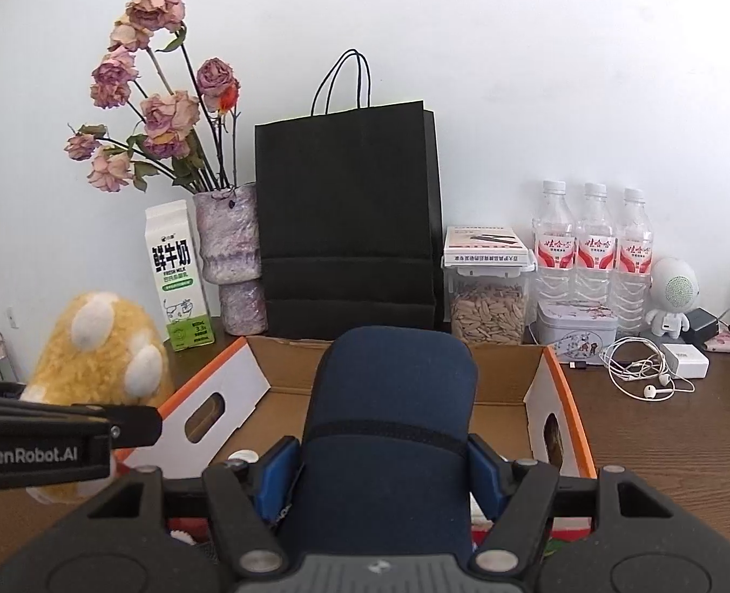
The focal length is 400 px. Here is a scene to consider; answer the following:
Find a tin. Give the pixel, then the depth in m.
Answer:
[574,326], 0.450 m

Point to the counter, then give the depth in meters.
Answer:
[704, 445], 0.273 meters

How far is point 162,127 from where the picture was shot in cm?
45.5

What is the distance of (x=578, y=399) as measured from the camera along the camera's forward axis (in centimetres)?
38.8

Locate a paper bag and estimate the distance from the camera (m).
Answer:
(347, 218), 0.527 m

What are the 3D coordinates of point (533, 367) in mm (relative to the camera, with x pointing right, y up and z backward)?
(167, -67, -369)

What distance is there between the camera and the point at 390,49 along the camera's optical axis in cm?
53.8

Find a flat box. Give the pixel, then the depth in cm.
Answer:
[485,245], 45.3 cm

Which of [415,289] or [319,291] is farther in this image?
[319,291]

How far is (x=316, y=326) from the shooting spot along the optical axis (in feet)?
1.925

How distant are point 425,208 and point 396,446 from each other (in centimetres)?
40.5

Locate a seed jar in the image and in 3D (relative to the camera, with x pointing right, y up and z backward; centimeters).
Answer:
(488, 307), at (15.6, -1.2, -49.4)

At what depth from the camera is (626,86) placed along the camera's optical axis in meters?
0.446

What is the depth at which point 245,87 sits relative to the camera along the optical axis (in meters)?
0.618

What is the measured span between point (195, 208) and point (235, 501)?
0.597 meters

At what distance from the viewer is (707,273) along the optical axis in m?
0.475

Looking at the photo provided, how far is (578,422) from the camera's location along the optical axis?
0.241m

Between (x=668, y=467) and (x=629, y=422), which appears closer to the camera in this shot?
(x=668, y=467)

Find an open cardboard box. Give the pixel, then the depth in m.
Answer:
(553,385), 0.312 m

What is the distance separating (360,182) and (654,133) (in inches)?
17.71

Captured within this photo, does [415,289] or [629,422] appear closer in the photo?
[629,422]

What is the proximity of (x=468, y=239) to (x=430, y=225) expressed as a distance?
0.166 feet

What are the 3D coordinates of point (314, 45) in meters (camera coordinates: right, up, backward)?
(-0.086, 0.418, -0.566)
